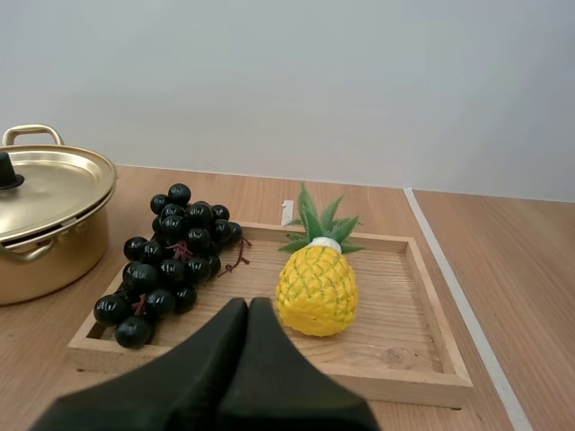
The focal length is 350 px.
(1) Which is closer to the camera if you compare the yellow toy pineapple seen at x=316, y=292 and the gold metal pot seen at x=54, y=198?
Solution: The yellow toy pineapple.
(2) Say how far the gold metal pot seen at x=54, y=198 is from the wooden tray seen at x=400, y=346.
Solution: 294mm.
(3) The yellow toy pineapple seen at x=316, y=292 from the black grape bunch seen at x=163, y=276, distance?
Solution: 113mm.
